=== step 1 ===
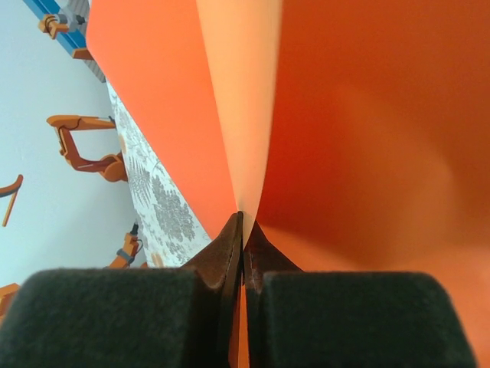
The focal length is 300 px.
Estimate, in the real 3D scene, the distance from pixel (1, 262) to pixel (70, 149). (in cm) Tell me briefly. Looks like 24.9 centimetres.
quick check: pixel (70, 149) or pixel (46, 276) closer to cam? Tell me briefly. Pixel (46, 276), it seems.
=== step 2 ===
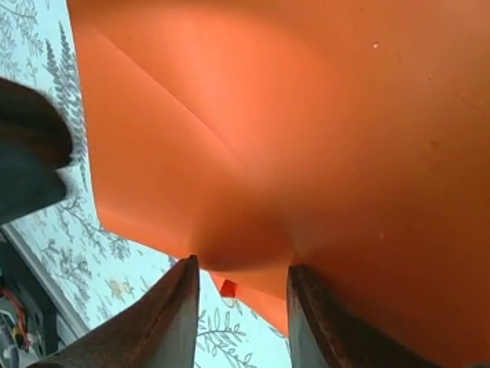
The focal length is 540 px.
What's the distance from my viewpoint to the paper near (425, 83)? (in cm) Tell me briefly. Around 10.0 centimetres.
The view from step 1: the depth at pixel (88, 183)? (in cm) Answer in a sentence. Pixel (88, 183) sits about 64.1 centimetres away.
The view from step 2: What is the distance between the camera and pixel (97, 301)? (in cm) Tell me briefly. Roughly 30.0 centimetres.
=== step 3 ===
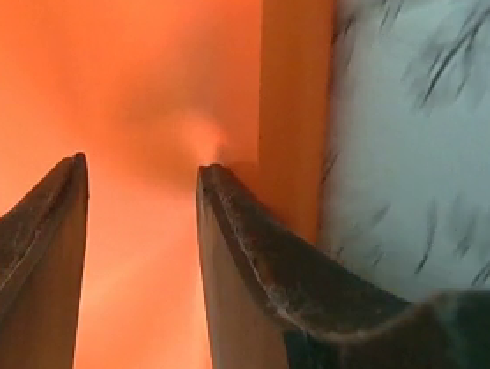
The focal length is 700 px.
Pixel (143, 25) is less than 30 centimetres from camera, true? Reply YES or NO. YES
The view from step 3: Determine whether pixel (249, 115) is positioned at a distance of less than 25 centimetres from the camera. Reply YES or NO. YES
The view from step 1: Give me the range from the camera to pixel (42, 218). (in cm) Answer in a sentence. It's 59.9 centimetres away.
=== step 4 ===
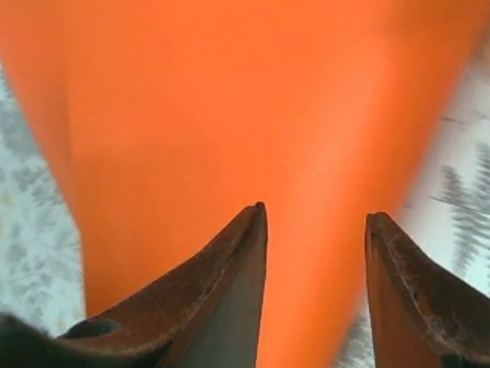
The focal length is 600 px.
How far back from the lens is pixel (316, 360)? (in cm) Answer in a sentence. The camera is 28.9 centimetres from pixel (316, 360).
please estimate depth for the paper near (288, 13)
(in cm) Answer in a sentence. It's 21.9 centimetres away.
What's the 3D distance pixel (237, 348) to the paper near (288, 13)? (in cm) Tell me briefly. roughly 14.7 centimetres
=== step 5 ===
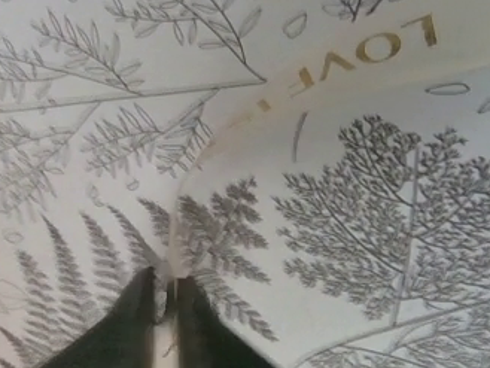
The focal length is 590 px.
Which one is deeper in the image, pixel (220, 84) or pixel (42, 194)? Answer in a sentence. I think pixel (42, 194).
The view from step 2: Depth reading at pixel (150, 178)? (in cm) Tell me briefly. 16.0 centimetres or so.
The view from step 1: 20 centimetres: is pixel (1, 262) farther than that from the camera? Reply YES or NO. YES
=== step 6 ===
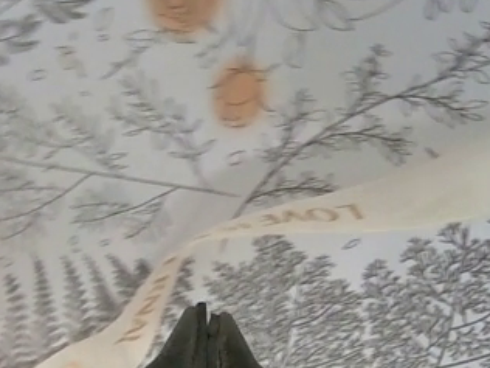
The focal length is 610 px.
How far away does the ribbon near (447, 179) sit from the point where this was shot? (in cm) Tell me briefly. Roughly 18.1 centimetres from the viewpoint.
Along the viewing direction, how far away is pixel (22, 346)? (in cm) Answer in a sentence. It's 28.3 centimetres away.
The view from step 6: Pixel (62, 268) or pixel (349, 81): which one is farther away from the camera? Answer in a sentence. Pixel (62, 268) is farther.
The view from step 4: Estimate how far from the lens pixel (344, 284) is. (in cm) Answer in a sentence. That's 25.9 centimetres.
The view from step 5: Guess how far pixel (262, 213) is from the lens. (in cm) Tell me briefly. Looks like 17.2 centimetres.
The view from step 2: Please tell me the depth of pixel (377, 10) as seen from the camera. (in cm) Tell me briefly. Somewhere near 10.3 centimetres.
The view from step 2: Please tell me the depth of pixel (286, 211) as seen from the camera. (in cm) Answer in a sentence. It's 13.4 centimetres away.
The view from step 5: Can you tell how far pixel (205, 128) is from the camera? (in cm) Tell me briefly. Looks like 16.9 centimetres.
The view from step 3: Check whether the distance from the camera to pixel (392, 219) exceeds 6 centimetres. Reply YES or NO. YES
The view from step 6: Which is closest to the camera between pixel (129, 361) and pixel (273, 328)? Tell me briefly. Should be pixel (273, 328).
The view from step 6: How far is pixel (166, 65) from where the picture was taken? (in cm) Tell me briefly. Looks like 21.6 centimetres.
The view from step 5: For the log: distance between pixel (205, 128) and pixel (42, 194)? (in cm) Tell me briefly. Approximately 7.1 centimetres.
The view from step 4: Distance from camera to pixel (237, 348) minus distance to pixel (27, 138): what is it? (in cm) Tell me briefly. Approximately -44.3 centimetres.
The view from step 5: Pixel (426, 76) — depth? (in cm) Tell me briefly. 14.4 centimetres.
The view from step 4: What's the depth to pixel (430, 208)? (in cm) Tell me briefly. Maybe 25.1 centimetres.
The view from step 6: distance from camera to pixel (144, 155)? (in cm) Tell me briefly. Maybe 22.8 centimetres.
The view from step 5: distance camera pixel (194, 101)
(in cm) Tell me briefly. 16.7 centimetres from the camera.
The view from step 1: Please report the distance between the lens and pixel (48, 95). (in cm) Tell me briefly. Approximately 57.4 centimetres.
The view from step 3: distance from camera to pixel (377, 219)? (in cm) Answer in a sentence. That's 11.6 centimetres.
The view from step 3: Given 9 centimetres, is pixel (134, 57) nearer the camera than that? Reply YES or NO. NO
